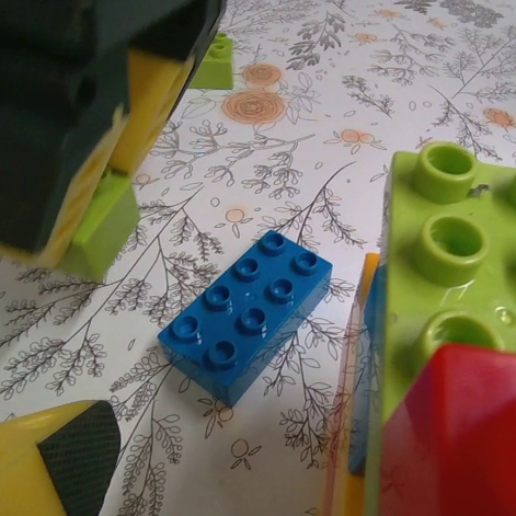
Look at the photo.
(1) Wiping the photo from its left edge toward its right edge, which gets reached sooner, the small green brick @ column 110, row 219 or the blue brick @ column 225, row 339?
Solution: The small green brick
(2) If this photo were rotated a quarter turn counterclockwise, would the blue brick @ column 225, row 339 end up below or above the small green brick @ column 110, row 219?
Solution: Above
